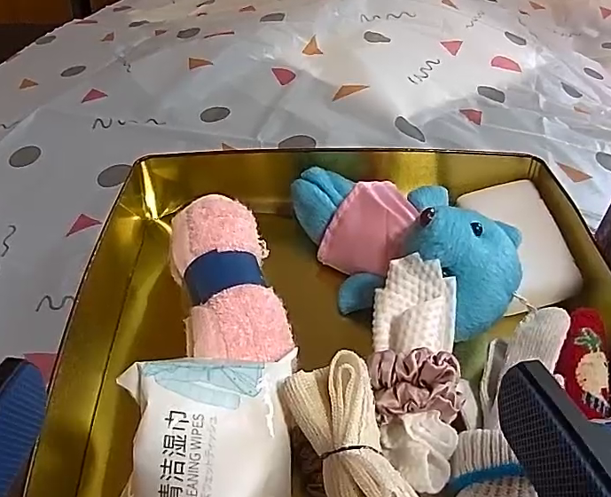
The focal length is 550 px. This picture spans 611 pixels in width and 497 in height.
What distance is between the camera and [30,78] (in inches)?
22.58

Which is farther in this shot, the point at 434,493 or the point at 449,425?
the point at 449,425

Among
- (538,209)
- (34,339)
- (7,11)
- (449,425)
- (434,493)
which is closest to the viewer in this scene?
(434,493)

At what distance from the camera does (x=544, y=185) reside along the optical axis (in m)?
0.345

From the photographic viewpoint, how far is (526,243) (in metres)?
0.316

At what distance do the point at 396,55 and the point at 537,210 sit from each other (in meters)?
0.286

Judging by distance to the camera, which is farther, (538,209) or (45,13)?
(45,13)

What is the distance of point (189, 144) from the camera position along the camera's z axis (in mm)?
455

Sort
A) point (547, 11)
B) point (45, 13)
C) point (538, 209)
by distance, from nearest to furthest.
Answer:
1. point (538, 209)
2. point (547, 11)
3. point (45, 13)

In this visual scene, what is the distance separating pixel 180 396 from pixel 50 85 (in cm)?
48.7

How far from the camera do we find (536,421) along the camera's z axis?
9.5cm

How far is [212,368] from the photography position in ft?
0.724

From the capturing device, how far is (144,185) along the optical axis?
0.352 meters

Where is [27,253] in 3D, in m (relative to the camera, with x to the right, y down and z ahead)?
(-0.195, 0.006, 0.350)

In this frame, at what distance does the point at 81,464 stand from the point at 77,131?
33.5cm

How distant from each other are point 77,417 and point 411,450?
15.3 centimetres

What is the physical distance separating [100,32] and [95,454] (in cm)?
62.1

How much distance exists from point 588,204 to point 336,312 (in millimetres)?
244

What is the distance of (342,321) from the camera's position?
1.015 feet

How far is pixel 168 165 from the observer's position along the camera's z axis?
13.90 inches

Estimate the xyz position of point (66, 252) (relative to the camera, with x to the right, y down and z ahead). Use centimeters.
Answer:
(-16.5, 0.5, 35.2)

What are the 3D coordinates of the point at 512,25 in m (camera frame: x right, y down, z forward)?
(0.288, -0.297, 0.663)

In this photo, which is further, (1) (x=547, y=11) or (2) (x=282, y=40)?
(1) (x=547, y=11)
